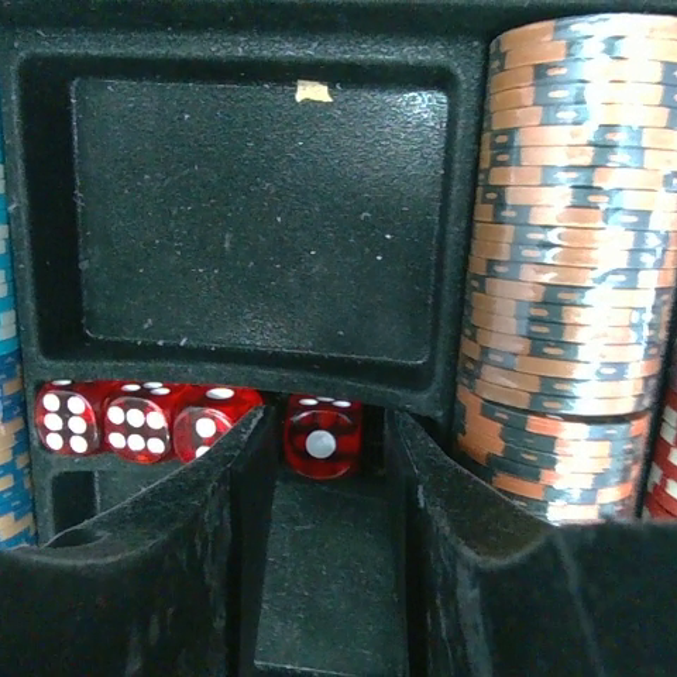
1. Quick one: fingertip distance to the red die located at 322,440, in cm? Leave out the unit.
0.6
